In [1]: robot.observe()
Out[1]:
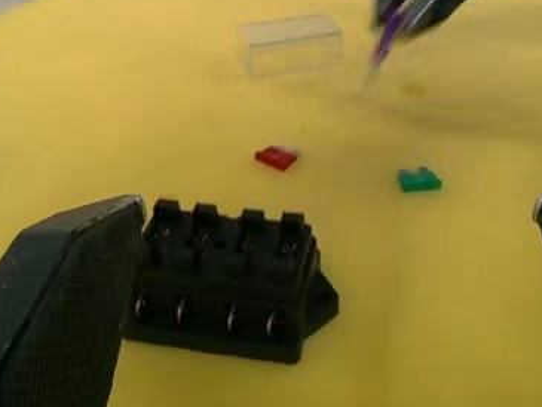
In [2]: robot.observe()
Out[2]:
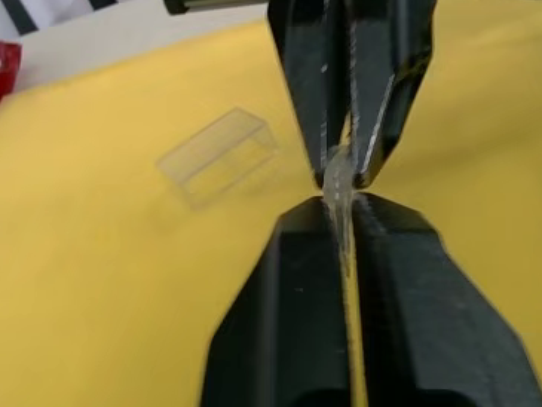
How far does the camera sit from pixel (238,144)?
0.358 m

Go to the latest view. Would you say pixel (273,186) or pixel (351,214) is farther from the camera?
Pixel (273,186)

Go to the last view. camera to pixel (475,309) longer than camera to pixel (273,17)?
No

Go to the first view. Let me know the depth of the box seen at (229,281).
0.198 m

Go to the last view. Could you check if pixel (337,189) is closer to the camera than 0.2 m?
Yes

